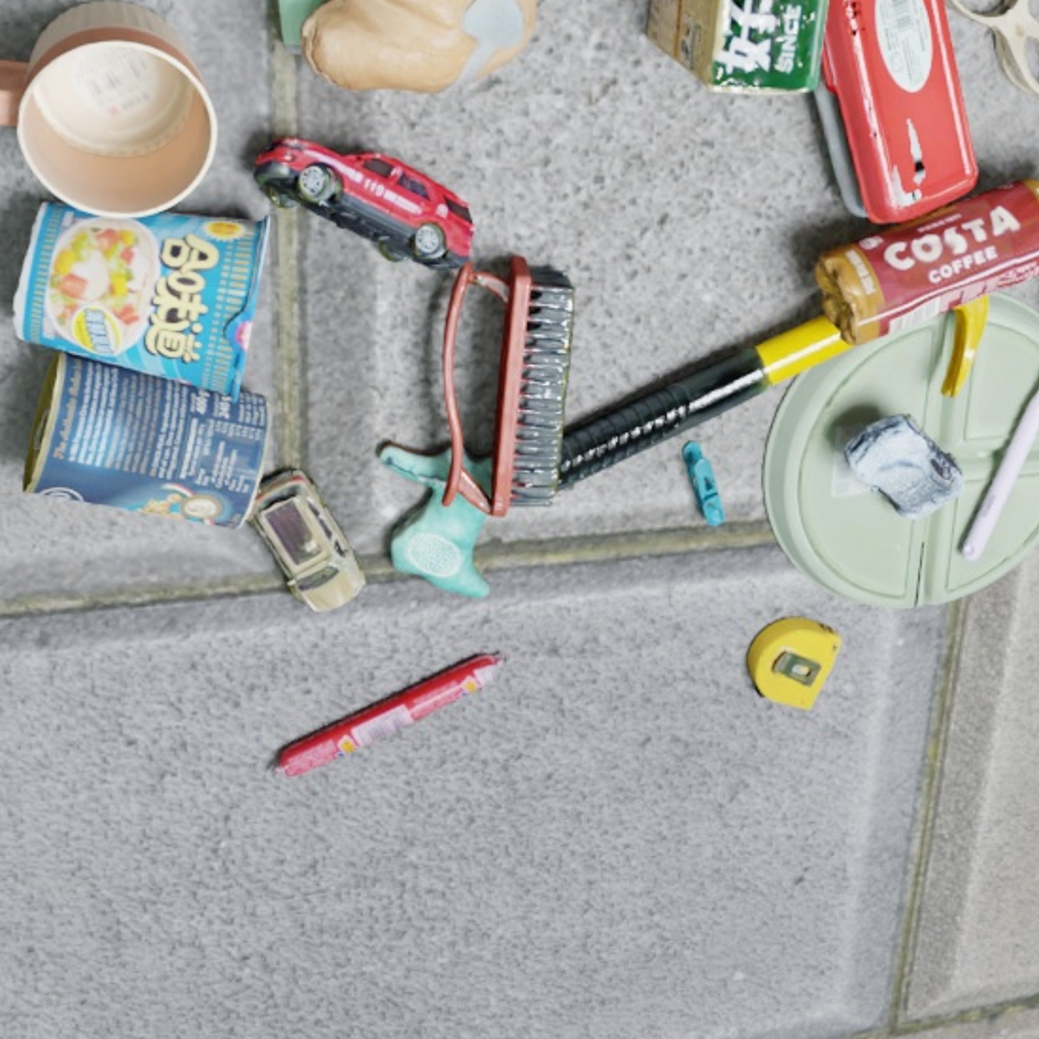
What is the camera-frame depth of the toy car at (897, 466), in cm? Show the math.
Edges: (863, 427), (946, 504)
Real size parallel to the image plane ≈ 6.9 cm
Size in pixels = √((946 - 863)² + (504 - 427)²) = 113 px
Focal length ≈ 1730 px
Distance = focal length × real size / size in pixels = 1730 × 6.9 / 113 = 105.6 cm
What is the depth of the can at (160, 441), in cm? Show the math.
Edges: (36, 422), (262, 463)
Real size parallel to the image plane ≈ 12.0 cm
Size in pixels = √((262 - 36)² + (463 - 422)²) = 230 px
Distance = focal length × real size / size in pixels = 1730 × 12.0 / 230 = 90.3 cm
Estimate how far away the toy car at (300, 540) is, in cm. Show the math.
Edges: (268, 477), (342, 605)
Real size parallel to the image plane ≈ 8.5 cm
Size in pixels = √((342 - 268)² + (605 - 477)²) = 148 px
Distance = focal length × real size / size in pixels = 1730 × 8.5 / 148 = 99.4 cm
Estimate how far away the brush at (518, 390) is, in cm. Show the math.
Edges: (515, 256), (492, 517)
Real size parallel to the image plane ≈ 14.6 cm
Size in pixels = √((515 - 492)² + (517 - 256)²) = 262 px
Distance = focal length × real size / size in pixels = 1730 × 14.6 / 262 = 96.4 cm
